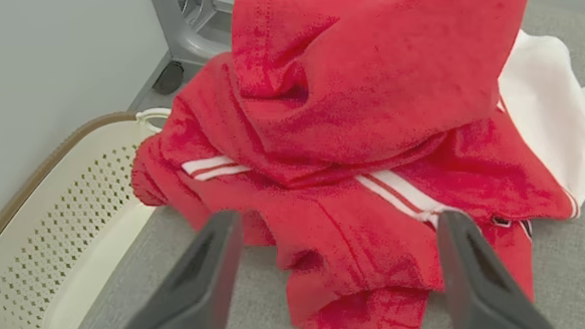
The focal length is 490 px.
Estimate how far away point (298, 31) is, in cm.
22.6
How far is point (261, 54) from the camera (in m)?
0.236
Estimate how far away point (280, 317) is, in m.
0.256
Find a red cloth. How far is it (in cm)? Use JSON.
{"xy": [339, 132], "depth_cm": 21.9}
